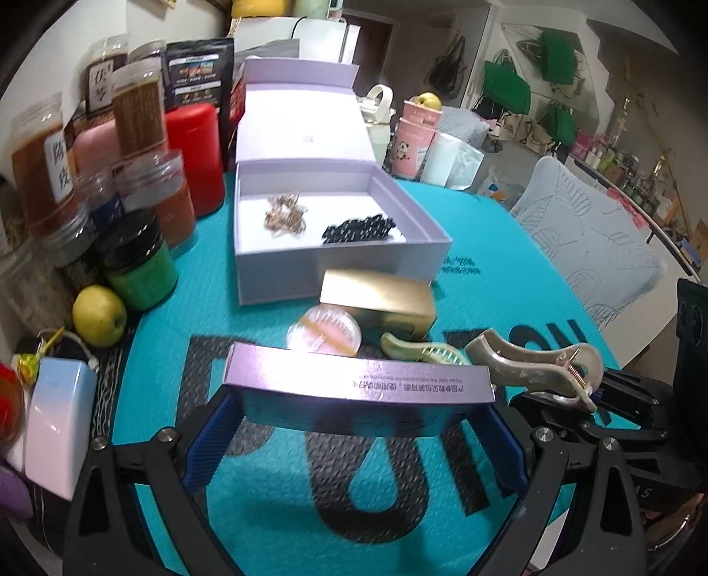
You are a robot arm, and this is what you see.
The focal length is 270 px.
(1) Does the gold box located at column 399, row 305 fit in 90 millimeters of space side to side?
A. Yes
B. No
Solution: A. Yes
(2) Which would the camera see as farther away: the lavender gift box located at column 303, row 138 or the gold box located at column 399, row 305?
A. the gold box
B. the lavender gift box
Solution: B. the lavender gift box
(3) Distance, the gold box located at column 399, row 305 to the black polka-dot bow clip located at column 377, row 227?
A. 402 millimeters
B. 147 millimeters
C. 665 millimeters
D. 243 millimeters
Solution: B. 147 millimeters
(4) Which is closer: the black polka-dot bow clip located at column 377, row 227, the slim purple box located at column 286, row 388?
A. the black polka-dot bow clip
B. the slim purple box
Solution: B. the slim purple box
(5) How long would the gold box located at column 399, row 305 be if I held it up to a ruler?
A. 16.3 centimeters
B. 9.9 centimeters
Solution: B. 9.9 centimeters
